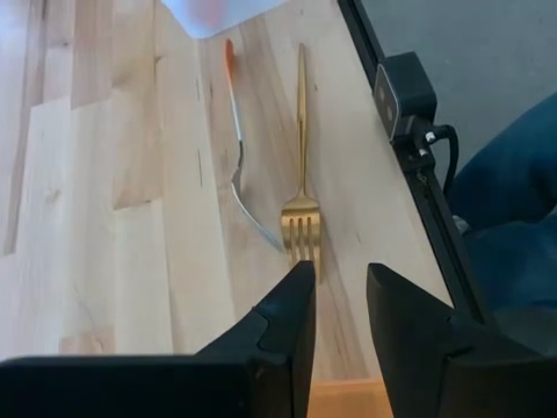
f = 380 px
[request] how far away is the spot at (x=254, y=202) from the camera in this shot
In inches, please. Leave out the unit.
[reply] 11.3
[request] camera to the spot at (x=477, y=301) distance pls
In inches, please. Leave out the unit.
[reply] 8.6
[request] the depth at the spot at (x=313, y=56) in inches? Leave out the unit.
[reply] 12.9
